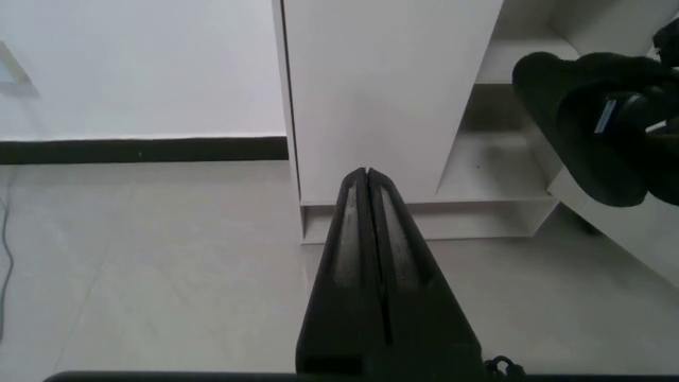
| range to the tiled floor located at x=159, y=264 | 19.0in |
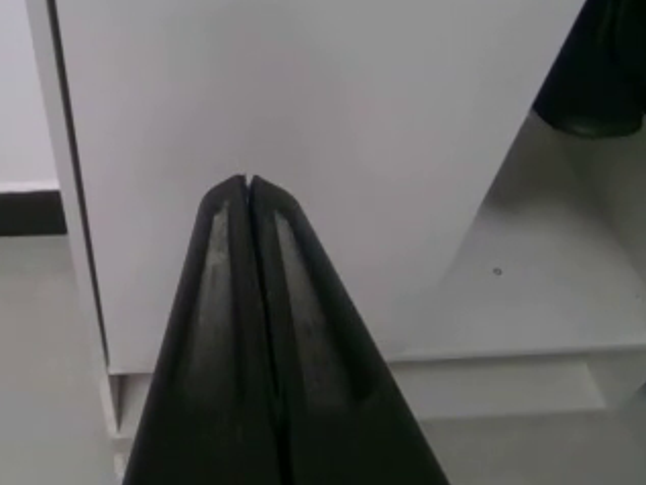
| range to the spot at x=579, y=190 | 19.6in |
